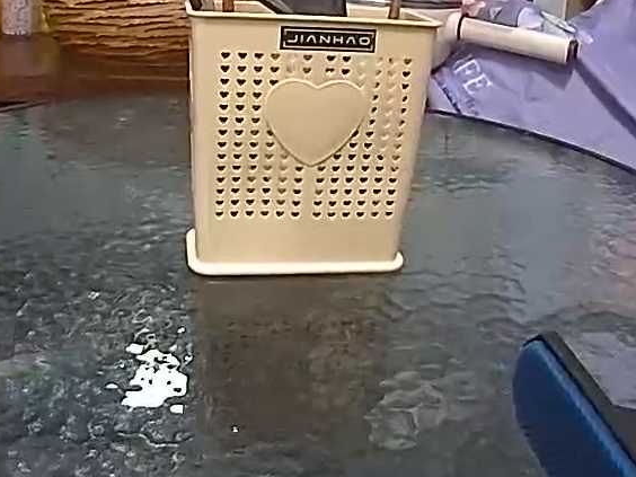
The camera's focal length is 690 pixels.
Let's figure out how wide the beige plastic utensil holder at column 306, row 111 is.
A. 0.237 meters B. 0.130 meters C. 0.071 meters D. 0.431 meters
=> B
